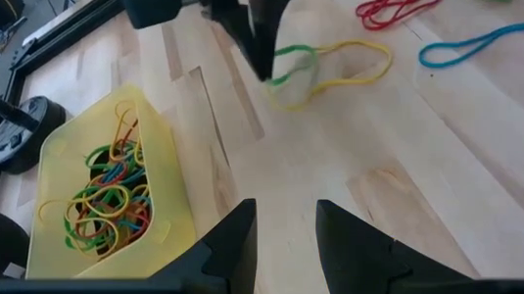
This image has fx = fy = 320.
[INFO] fingertip plane to the translucent-yellow bin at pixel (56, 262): 128 millimeters.
[INFO] the translucent-yellow bin left-right offset from the jaws: Left 185 millimeters.
[INFO] gripper-frame up/down to the translucent-yellow bin: Down 122 millimeters.
